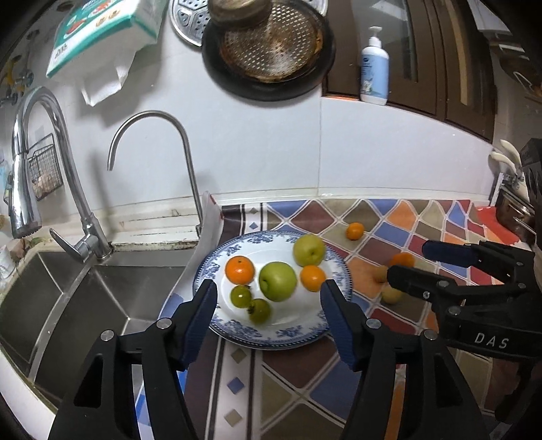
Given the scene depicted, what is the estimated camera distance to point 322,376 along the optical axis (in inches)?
6.67

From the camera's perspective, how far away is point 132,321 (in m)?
0.25

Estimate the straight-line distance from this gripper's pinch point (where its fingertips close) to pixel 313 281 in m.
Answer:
0.14

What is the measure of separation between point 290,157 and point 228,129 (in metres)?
0.13

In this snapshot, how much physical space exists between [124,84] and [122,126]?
0.22 metres

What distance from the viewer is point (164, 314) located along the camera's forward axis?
231mm

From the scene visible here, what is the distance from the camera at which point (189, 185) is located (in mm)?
399

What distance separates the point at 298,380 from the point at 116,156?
0.51 metres

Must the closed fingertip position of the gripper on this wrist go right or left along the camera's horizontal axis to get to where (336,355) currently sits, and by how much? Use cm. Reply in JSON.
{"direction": "right", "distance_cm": 7.4}

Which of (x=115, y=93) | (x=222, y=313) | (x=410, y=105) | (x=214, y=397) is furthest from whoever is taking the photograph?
(x=410, y=105)

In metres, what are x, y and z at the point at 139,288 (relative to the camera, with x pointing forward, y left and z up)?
(0.305, 0.227, -0.103)

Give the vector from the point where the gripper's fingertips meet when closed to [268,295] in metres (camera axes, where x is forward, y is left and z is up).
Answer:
(0.113, 0.000, -0.045)

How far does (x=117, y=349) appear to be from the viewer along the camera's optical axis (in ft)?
0.18

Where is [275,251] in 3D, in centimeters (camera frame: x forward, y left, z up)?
(33.7, -1.1, -3.6)

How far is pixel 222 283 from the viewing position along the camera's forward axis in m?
0.28

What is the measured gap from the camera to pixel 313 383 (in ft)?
0.54

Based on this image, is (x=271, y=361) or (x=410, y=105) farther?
(x=410, y=105)

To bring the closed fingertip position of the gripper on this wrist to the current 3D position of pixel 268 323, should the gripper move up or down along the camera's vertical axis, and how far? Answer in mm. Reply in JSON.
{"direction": "down", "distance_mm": 75}

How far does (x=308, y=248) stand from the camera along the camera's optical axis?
11.21 inches

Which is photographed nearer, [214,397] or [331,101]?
[214,397]

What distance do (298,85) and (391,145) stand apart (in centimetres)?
23.4

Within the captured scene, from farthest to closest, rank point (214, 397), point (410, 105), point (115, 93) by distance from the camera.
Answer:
1. point (410, 105)
2. point (115, 93)
3. point (214, 397)

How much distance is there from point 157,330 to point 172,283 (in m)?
0.28

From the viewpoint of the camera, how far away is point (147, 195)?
404mm

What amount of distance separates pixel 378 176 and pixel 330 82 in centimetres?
23.5

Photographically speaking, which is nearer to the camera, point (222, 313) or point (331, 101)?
point (222, 313)

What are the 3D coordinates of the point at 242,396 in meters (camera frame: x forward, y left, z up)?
(0.155, 0.025, -0.163)
